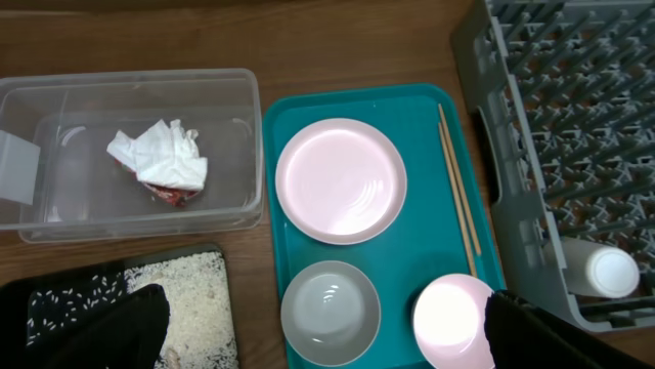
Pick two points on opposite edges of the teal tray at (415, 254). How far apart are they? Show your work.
True size ≈ 30.4 cm
Edge pixels: (274, 241), (485, 217)
Size in pixels = sqrt((485 - 274)^2 + (241 - 217)^2) = 212 px
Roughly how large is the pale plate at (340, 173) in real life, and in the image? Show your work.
True size ≈ 18.4 cm
Edge pixels: (295, 135), (386, 227)
Size in pixels = sqrt((386 - 295)^2 + (227 - 135)^2) = 129 px
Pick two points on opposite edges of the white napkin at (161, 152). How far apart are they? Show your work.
True size ≈ 11.4 cm
Edge pixels: (108, 147), (202, 157)
Size in pixels = sqrt((202 - 108)^2 + (157 - 147)^2) = 95 px
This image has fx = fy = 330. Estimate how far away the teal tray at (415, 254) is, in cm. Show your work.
Depth = focal length * true size / size in pixels = 330 * 30.4 / 212 = 47.3 cm
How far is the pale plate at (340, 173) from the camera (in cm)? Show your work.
Depth = focal length * true size / size in pixels = 330 * 18.4 / 129 = 47.1 cm
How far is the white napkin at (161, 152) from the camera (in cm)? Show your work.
Depth = focal length * true size / size in pixels = 330 * 11.4 / 95 = 39.6 cm
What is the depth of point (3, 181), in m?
0.39
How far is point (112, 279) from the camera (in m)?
0.43
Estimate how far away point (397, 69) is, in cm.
55.3
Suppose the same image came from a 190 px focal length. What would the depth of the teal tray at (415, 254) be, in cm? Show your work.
Depth = focal length * true size / size in pixels = 190 * 30.4 / 212 = 27.2 cm
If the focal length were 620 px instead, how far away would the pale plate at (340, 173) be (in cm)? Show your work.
Depth = focal length * true size / size in pixels = 620 * 18.4 / 129 = 88.4 cm
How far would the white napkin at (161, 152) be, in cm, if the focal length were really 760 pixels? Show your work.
Depth = focal length * true size / size in pixels = 760 * 11.4 / 95 = 91.2 cm
